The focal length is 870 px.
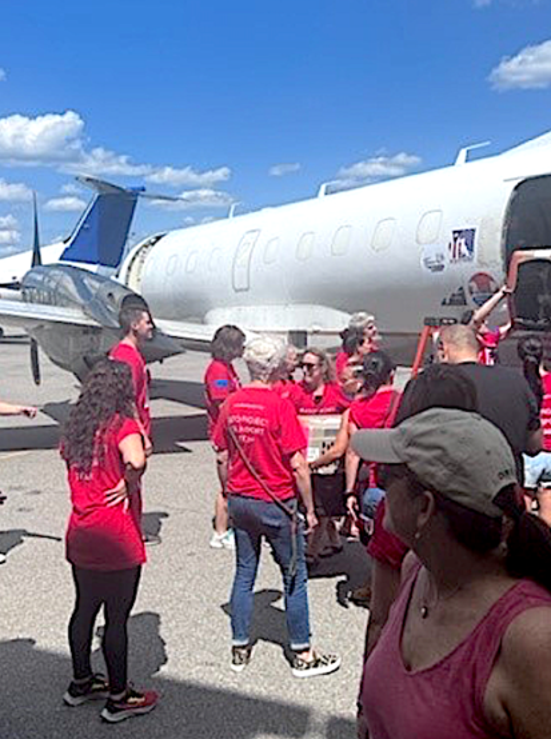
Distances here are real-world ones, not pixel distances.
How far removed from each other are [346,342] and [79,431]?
299 cm

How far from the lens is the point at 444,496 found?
1.65 m

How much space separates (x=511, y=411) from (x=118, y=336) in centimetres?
992

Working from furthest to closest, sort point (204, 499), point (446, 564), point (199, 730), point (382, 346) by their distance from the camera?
point (382, 346), point (204, 499), point (199, 730), point (446, 564)

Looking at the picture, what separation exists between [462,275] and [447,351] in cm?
514

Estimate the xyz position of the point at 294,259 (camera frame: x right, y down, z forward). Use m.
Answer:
(0.27, -1.60, 12.50)

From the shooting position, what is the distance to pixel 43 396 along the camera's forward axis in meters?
17.2

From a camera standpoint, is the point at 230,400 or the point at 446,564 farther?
the point at 230,400

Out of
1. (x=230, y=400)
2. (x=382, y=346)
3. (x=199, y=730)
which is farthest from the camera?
(x=382, y=346)

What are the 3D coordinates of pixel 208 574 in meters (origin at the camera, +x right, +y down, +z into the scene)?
(-0.48, 1.46, 6.17)

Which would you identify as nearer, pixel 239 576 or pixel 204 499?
pixel 239 576

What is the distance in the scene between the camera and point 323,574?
6.17 m

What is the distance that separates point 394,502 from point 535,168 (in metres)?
8.21

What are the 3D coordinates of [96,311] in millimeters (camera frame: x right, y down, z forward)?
(-2702, -878, 12994)

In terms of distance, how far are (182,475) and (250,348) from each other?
5.13 meters

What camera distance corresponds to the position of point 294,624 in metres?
4.53

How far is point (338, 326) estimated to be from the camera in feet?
38.6

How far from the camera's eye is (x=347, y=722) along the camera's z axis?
405cm

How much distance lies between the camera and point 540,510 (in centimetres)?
612

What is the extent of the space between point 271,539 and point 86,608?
1.04 metres

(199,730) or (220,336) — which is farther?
(220,336)

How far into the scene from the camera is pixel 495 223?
9.40 metres

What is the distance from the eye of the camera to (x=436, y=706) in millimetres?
1544
